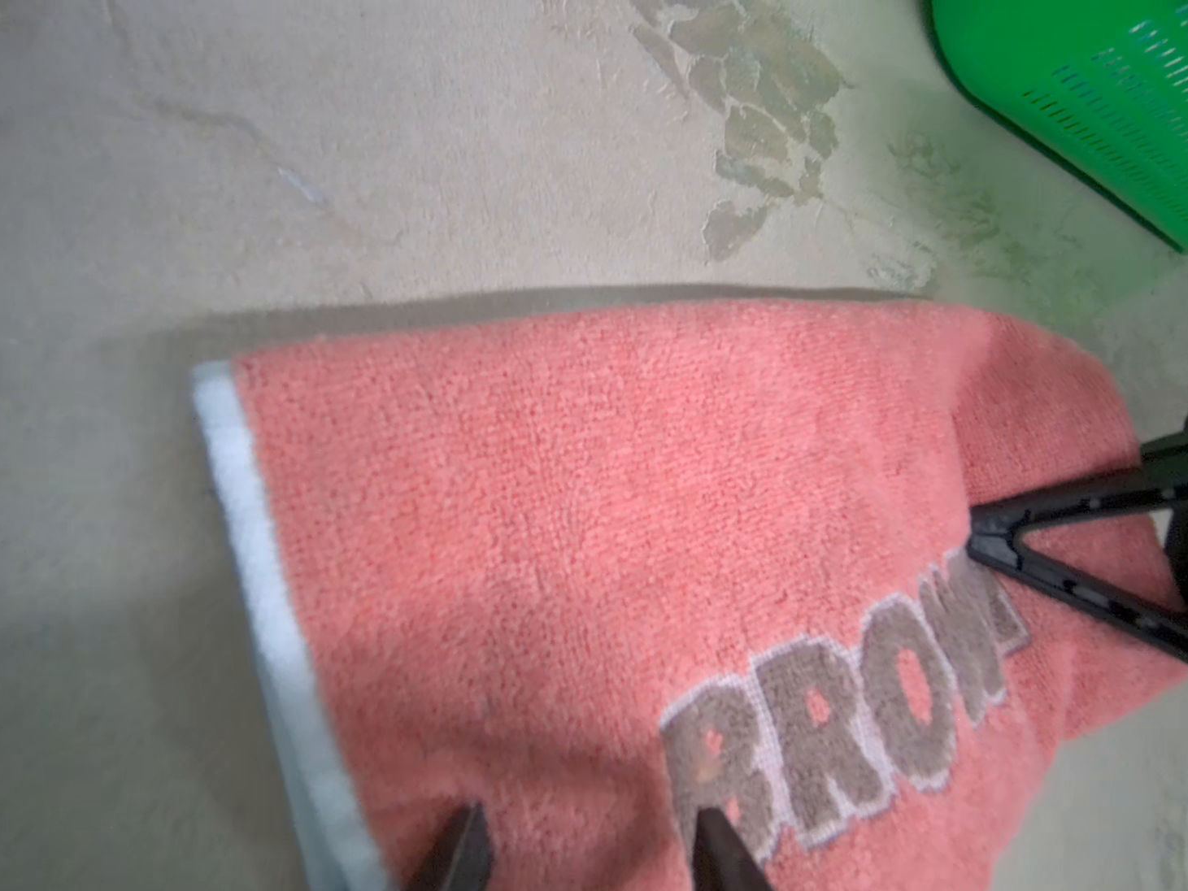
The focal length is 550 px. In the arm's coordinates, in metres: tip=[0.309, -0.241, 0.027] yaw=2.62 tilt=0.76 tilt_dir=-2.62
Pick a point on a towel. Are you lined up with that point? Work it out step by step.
Towel: at (559, 549)
Spot straight below the gripper: (565, 770)
Offset right in the picture ≈ 0.000 m
Offset up in the picture ≈ 0.038 m
Picture right, in the arm's axes = (cos(yaw), sin(yaw)) = (cos(2.62), sin(2.62)) = (-0.867, 0.498)
Picture up, in the arm's axes = (-sin(yaw), cos(yaw)) = (-0.498, -0.867)
Move = offset right × picture right + offset up × picture up = 0.000 × (-0.867, 0.498) + 0.038 × (-0.498, -0.867) = (-0.019, -0.033) m
Target = tip + move = (0.309, -0.241) + (-0.019, -0.033) = (0.290, -0.274) m
Length of the move = √((-0.019)² + (-0.033)²) = 0.038 m
Lined up (within 0.02 m)? 0.038 ≥ 0.02, so no
